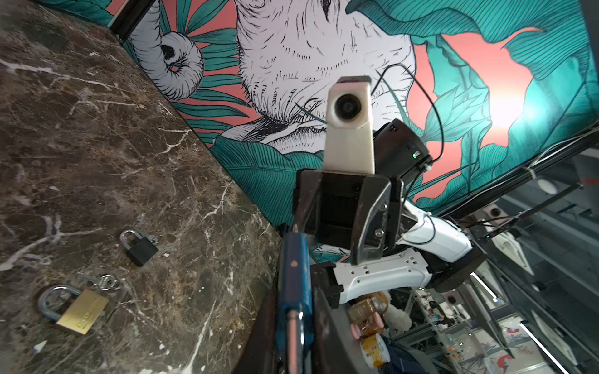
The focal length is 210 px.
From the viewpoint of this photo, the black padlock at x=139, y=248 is 11.6in away.
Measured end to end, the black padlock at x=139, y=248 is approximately 2.1in.
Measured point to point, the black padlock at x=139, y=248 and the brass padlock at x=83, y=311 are 3.4in apart.
